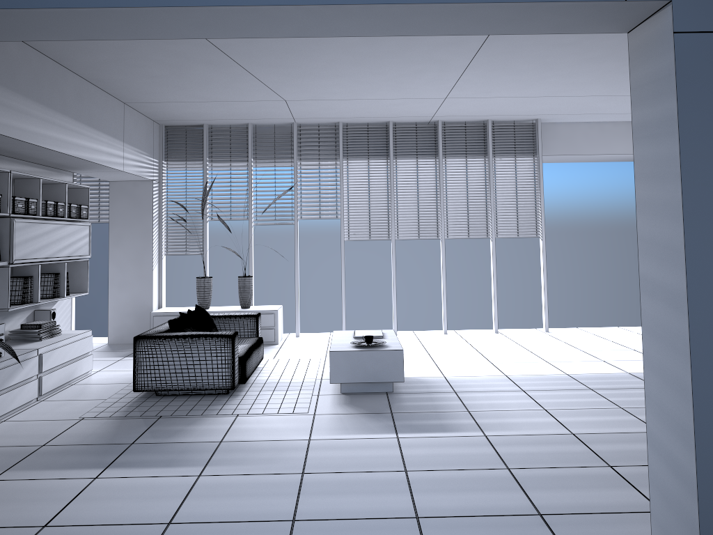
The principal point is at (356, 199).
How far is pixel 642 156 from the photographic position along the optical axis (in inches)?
99.1

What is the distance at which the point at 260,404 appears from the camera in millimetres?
5112

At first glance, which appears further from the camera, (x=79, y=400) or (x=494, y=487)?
(x=79, y=400)

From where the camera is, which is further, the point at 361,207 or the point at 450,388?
the point at 361,207

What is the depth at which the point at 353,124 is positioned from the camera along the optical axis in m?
9.07

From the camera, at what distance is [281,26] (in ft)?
8.12

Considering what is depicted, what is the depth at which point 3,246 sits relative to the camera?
17.9 ft

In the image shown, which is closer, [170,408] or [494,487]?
[494,487]

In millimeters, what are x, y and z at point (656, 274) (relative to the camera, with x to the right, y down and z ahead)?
(1181, 294, 2411)

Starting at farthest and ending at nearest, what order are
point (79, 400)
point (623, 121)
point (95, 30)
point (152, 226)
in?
1. point (623, 121)
2. point (152, 226)
3. point (79, 400)
4. point (95, 30)

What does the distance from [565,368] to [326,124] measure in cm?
471

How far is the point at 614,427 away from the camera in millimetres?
4347

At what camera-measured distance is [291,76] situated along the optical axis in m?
6.38

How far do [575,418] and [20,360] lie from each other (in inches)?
176

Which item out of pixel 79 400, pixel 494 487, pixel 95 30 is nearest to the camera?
pixel 95 30

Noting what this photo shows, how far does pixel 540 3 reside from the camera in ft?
7.48

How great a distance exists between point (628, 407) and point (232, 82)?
4834mm

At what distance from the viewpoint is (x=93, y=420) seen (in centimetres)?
475

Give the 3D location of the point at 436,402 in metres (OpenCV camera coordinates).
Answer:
(0.66, 1.68, 5.09)

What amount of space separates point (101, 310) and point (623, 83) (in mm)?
15043

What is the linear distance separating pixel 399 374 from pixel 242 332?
7.02 feet

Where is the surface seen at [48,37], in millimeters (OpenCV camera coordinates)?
(-1280, -673, 2550)

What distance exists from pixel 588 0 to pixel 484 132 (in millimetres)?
6406
